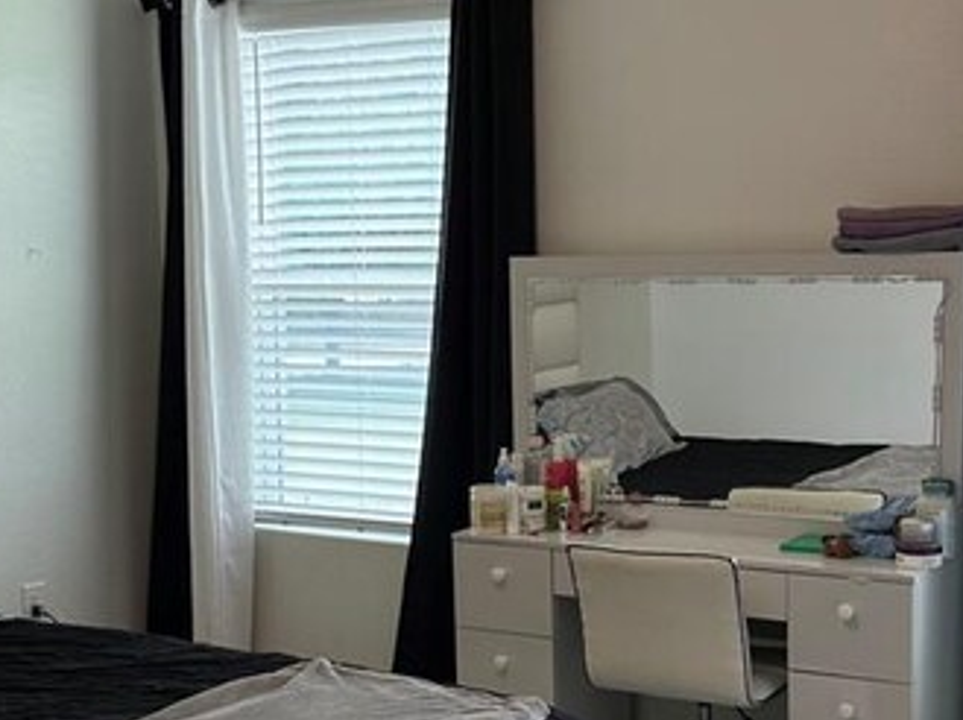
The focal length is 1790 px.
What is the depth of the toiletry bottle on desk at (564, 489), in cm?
483.6
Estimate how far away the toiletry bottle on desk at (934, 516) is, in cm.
434.0
